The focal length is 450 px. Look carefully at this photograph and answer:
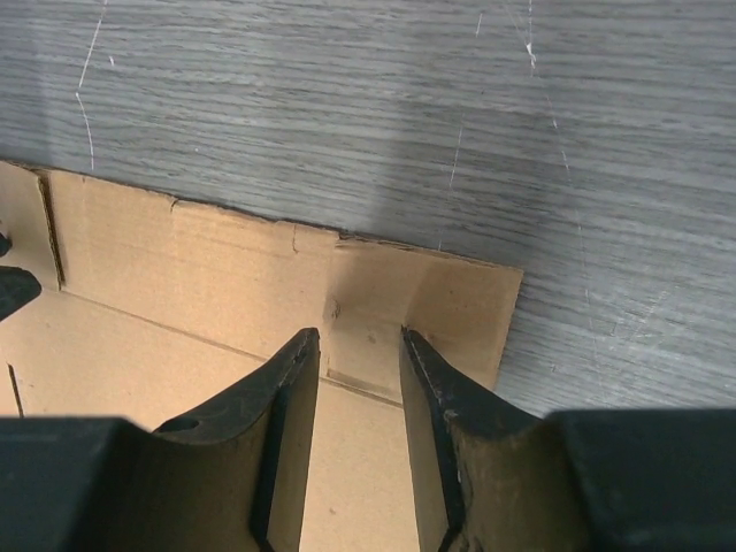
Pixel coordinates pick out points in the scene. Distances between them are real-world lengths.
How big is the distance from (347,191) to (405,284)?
35 millimetres

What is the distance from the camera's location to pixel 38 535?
30 millimetres

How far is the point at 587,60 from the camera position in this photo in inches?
4.30

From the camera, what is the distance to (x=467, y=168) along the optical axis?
0.420 ft

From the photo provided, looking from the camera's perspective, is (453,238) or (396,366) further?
(396,366)

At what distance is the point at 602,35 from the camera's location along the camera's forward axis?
4.19 inches

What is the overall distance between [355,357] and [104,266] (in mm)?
122

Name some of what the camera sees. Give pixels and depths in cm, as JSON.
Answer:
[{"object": "cardboard", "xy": [207, 265], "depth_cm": 17.5}]

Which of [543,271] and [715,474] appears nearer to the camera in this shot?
[715,474]

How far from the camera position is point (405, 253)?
5.62 inches

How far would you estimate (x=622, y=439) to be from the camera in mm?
33

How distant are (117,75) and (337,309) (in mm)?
117

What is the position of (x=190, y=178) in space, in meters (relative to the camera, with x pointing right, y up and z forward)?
(-0.063, 0.038, 0.165)

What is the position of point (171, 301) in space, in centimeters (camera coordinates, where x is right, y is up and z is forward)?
(-8.0, -0.9, 18.9)

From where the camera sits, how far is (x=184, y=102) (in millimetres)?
156

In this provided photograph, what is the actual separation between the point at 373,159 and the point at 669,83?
0.08 m

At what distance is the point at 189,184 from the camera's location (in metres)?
0.17
